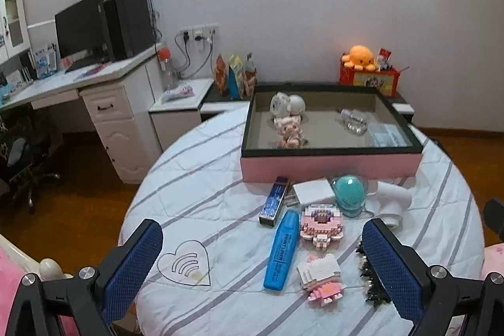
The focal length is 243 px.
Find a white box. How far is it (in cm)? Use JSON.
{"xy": [313, 191], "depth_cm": 31.3}
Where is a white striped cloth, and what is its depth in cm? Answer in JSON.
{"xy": [227, 316], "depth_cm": 20.1}
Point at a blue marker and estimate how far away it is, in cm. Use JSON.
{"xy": [283, 249], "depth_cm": 25.3}
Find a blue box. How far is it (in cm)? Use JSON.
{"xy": [275, 202], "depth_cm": 31.0}
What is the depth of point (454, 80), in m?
1.331
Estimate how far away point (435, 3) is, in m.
1.035
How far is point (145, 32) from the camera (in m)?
1.175
